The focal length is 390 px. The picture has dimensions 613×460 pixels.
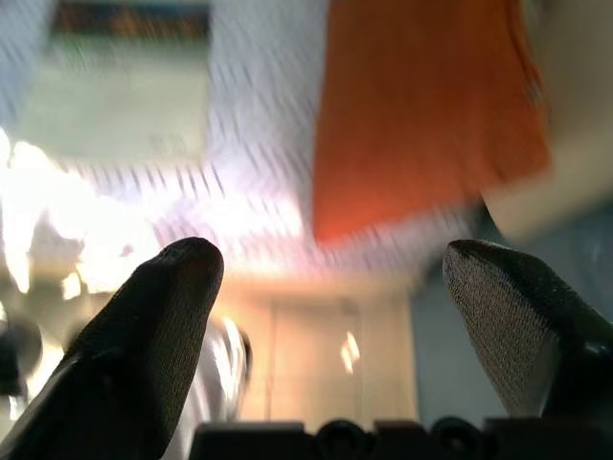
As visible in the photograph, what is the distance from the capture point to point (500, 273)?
79 millimetres

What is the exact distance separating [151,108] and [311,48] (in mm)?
220

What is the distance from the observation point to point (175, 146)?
0.447 meters

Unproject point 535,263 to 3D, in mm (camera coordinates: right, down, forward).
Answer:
(48, 7, 80)

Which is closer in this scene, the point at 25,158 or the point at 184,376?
the point at 184,376

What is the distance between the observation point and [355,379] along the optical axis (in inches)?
32.96

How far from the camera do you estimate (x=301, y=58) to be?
503 millimetres

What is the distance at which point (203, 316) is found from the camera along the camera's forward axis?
0.303 ft

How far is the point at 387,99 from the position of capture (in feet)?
1.087

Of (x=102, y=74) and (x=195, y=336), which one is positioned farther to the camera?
(x=102, y=74)

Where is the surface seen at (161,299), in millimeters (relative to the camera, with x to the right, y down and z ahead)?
(-26, 13, 70)

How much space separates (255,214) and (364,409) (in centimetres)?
57.5

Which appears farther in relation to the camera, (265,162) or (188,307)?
(265,162)

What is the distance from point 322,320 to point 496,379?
802 millimetres

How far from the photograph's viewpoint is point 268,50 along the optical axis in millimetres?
503

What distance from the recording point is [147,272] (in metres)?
0.077

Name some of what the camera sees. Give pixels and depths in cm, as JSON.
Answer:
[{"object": "pillow", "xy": [421, 106], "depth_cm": 30.0}, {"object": "book", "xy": [125, 86], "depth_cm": 46.3}]

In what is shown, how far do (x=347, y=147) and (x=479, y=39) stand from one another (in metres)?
0.137
